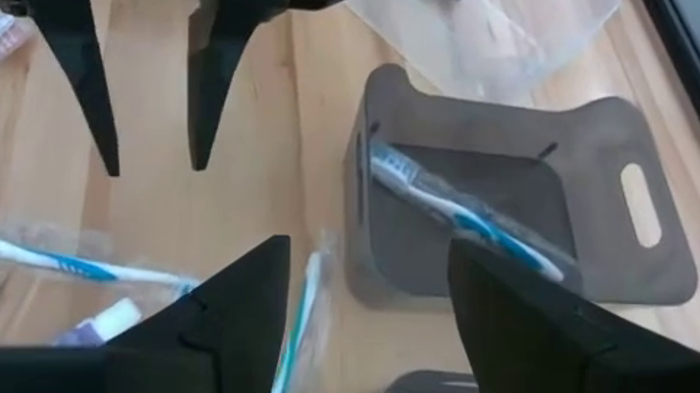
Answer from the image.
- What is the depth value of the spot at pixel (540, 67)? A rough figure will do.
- 43 cm
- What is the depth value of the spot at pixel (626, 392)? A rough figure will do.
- 5 cm
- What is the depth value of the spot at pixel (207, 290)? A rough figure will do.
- 8 cm
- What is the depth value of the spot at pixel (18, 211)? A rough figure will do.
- 27 cm
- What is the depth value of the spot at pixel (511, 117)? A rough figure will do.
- 34 cm
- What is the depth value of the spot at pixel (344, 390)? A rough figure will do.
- 28 cm
